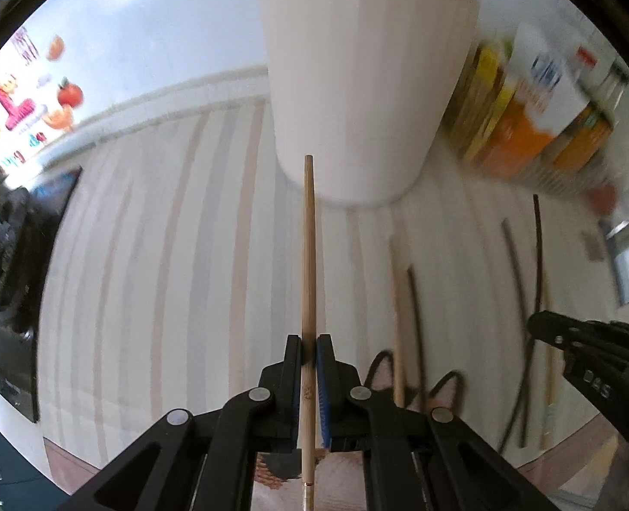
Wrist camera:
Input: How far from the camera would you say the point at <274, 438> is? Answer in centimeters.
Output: ~6.0 cm
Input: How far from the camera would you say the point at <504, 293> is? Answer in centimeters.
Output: ~21.0 cm
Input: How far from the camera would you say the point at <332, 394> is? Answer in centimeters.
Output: ~7.4 cm
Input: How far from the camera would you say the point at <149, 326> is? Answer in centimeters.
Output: ~20.1 cm
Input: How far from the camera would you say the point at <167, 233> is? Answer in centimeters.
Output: ~23.6 cm
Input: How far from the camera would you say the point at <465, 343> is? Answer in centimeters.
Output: ~19.4 cm
